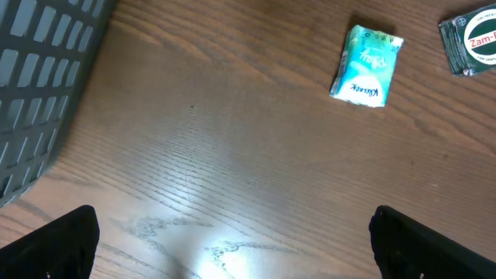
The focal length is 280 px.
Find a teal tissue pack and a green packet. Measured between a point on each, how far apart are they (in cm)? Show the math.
Teal tissue pack: at (369, 57), depth ≈ 28.2 cm
Green packet: at (473, 32), depth ≈ 28.5 cm
Gap across the image ≈ 11.2 cm
Depth gap = 28.5 - 28.2 = 0.3 cm
Straight-line distance = √(gap across the image² + depth gap²) = √(11.2² + 0.3²) = 11.2 cm
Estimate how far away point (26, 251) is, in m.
0.065
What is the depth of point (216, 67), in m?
0.321
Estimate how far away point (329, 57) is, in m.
0.316
